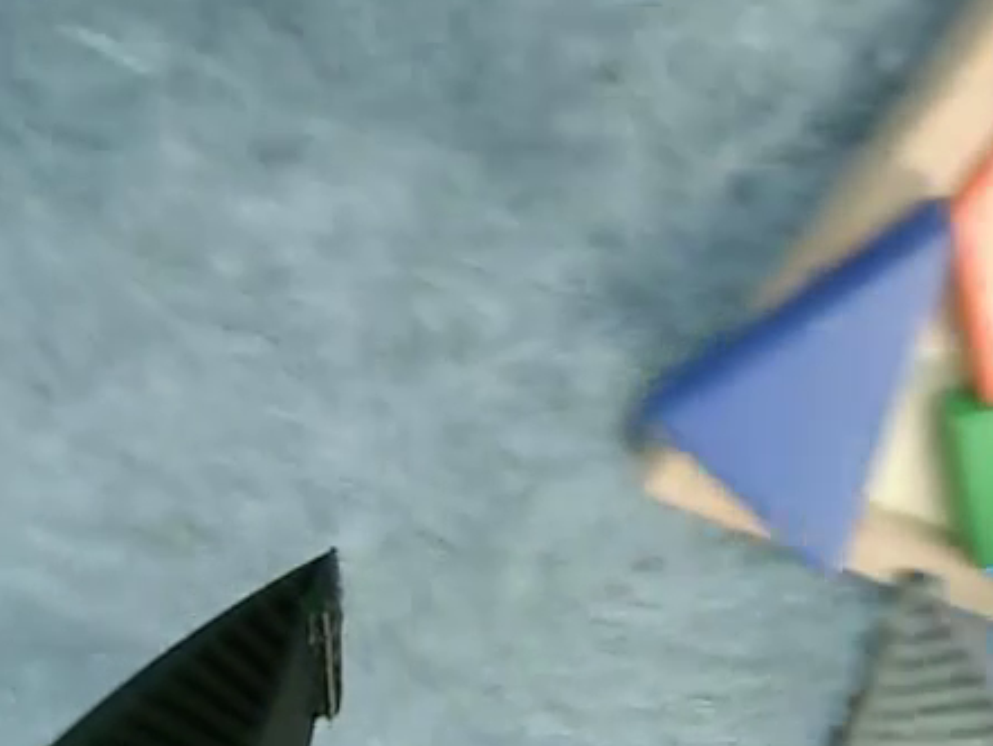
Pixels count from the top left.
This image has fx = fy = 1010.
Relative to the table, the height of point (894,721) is 3.1 in.
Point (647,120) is 0.0 in above the table.
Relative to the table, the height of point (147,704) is 3.1 in.
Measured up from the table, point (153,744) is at 3.3 in.
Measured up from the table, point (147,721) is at 3.2 in.
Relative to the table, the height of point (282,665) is 2.7 in.
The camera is 5.4 in above the table.
